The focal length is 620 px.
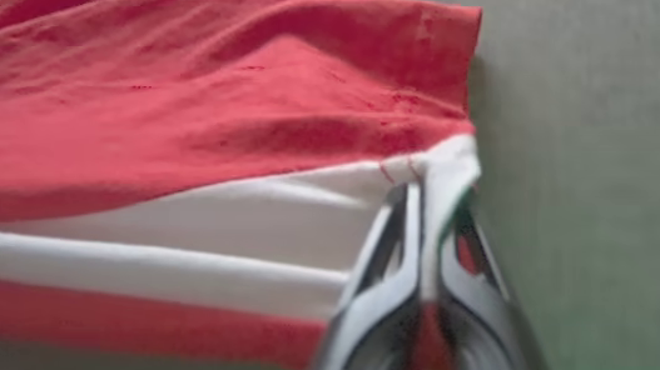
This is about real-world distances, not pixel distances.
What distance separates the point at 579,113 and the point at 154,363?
139 millimetres

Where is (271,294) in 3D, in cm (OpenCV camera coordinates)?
(-1.1, 2.1, 12.2)

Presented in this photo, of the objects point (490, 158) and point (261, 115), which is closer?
point (261, 115)

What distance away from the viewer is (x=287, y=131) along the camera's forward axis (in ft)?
0.489

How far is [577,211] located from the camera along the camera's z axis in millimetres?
157

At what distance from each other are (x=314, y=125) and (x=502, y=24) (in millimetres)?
94

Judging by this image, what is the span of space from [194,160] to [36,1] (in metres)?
0.149

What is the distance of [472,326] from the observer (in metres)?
0.073

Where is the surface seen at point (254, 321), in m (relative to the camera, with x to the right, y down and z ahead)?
(-0.014, 0.026, 0.125)

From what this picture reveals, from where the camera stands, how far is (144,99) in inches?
7.03

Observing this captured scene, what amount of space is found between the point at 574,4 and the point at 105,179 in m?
0.154

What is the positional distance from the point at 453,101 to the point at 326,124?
0.044m

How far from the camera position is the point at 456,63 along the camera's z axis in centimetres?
17.1

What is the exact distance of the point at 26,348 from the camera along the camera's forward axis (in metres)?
0.203

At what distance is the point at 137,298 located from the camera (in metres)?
0.134

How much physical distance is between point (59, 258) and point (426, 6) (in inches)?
4.49

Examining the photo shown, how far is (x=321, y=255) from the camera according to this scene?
12.4cm

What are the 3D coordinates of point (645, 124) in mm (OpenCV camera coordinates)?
(88, -17, 163)

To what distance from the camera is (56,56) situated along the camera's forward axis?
0.209m
